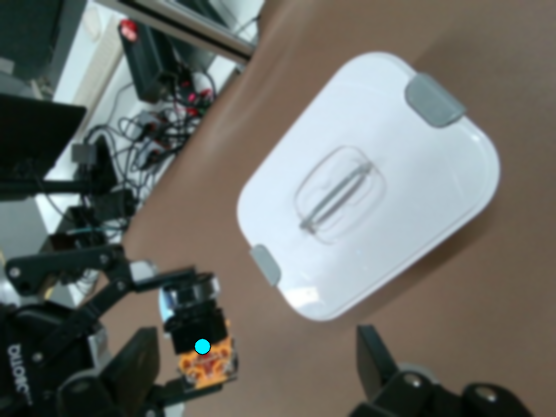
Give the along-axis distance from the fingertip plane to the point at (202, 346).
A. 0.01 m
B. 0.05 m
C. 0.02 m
C
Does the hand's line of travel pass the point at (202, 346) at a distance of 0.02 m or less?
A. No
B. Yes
A
